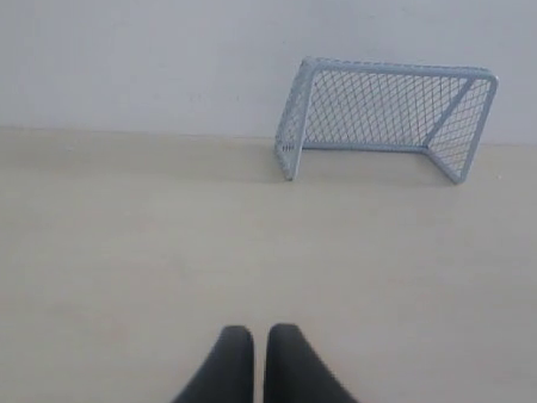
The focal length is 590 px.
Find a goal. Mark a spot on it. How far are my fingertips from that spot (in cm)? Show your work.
Where the fingertips would meet: at (269, 395), depth: about 12.0 cm
Goal: at (384, 115), depth: about 68.8 cm
Forward = object depth - fingertip depth = 68.8 - 12.0 = 56.8 cm
Right of the fingertips: about 14.3 cm
Down from the fingertips: about -17.7 cm
Total distance = sqrt(forward^2 + right^2 + down^2) = sqrt(56.8^2 + 14.3^2 + (-17.7)^2) = 61.2 cm
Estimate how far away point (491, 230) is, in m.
0.571
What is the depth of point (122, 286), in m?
0.429
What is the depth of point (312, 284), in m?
0.459
